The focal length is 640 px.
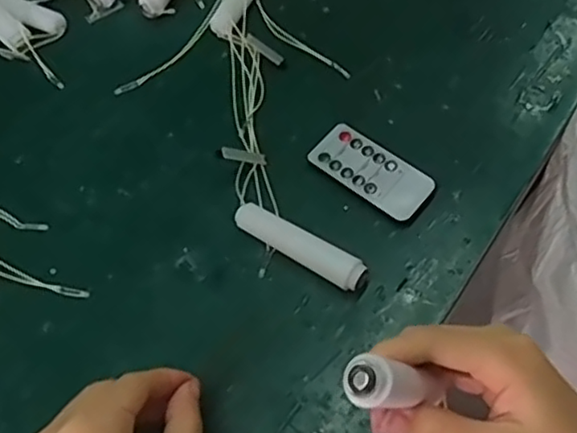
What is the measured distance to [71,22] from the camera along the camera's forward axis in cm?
54.2

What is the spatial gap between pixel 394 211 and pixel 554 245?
0.14 meters

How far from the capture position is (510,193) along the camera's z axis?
0.40 meters

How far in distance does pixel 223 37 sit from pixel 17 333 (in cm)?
25.4

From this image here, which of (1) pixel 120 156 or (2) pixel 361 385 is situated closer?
(2) pixel 361 385

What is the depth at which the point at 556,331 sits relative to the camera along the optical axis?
0.45 metres

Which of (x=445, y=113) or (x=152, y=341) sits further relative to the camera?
(x=445, y=113)

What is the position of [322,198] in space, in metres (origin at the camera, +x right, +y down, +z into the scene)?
(0.023, -0.012, 0.422)

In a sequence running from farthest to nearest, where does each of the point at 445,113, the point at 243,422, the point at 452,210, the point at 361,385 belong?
the point at 445,113
the point at 452,210
the point at 243,422
the point at 361,385

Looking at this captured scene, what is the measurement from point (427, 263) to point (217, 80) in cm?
21.4

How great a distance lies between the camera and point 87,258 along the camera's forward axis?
428 mm

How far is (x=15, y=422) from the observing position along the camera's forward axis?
37.9 centimetres

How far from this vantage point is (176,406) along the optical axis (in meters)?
0.33

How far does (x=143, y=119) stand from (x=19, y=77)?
0.367 feet

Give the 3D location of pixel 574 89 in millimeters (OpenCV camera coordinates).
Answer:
(208, -92, 437)

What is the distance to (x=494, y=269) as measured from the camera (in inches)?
24.06

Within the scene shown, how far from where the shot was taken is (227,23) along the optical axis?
1.631 feet

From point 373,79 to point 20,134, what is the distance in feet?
0.85

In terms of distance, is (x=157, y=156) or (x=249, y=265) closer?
(x=249, y=265)

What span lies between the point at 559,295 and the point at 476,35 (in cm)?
20.7

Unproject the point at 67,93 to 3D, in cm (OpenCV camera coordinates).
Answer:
(-16.4, -9.3, 50.0)

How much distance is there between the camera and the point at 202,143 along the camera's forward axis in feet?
1.50

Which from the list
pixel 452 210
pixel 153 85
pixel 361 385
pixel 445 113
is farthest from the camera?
pixel 153 85
